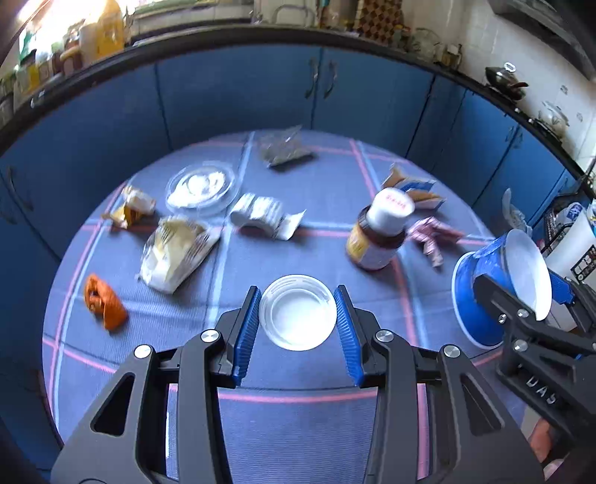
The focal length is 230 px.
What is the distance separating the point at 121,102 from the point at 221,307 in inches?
14.99

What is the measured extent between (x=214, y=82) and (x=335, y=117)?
1.254 ft

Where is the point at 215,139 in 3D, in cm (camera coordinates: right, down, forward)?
(-12.7, -15.6, 31.8)

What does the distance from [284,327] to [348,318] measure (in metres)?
0.040

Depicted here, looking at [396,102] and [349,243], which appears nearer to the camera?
[349,243]

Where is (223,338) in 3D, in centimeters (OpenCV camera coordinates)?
(-2.7, 3.7, 7.6)

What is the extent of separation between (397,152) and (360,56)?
636 mm

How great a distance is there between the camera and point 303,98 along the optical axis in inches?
19.41

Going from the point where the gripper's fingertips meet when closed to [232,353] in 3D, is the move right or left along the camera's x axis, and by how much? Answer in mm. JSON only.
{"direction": "left", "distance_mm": 22}

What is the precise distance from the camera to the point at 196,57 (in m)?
0.281

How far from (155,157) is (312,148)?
0.310 meters

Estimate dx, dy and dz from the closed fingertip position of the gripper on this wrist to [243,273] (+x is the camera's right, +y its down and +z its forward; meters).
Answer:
(-0.044, -0.006, 0.058)

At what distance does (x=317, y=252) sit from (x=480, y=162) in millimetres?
1410

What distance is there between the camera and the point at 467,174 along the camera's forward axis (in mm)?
1103

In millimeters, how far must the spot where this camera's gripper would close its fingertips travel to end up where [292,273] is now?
63

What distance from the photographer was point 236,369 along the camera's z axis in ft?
0.217

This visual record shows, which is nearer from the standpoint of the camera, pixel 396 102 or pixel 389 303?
pixel 389 303

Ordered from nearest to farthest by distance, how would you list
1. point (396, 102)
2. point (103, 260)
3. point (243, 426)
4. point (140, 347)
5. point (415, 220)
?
1. point (140, 347)
2. point (243, 426)
3. point (103, 260)
4. point (415, 220)
5. point (396, 102)

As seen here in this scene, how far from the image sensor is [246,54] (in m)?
0.331

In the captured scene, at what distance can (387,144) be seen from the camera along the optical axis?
89.9cm

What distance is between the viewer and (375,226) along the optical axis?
16.6 cm

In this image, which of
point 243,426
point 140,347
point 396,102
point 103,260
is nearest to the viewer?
point 140,347

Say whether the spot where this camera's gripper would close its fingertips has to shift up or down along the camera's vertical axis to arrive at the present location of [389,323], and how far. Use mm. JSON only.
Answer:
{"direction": "down", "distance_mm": 35}

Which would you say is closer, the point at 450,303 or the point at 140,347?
the point at 140,347

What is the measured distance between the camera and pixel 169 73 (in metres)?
0.274

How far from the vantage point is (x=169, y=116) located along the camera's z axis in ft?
1.103

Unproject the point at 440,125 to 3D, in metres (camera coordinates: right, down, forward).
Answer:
(0.901, -0.715, 1.102)
